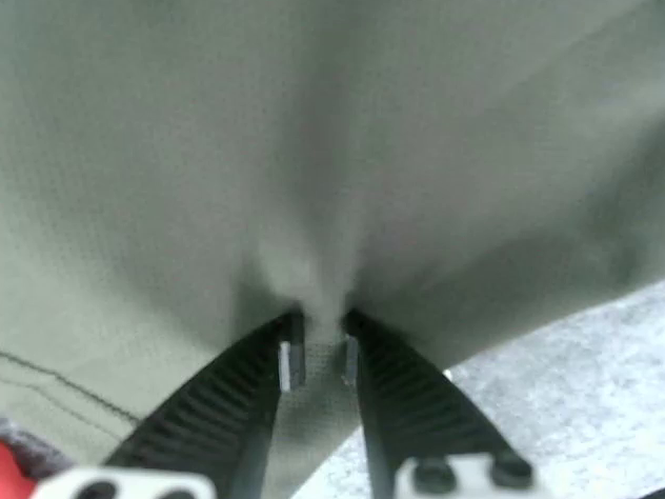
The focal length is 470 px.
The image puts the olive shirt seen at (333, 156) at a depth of 9 centimetres.
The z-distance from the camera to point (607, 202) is 11 centimetres.
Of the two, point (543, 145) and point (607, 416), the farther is point (607, 416).
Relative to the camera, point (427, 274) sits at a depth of 11 centimetres.
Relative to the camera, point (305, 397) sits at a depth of 14 centimetres.
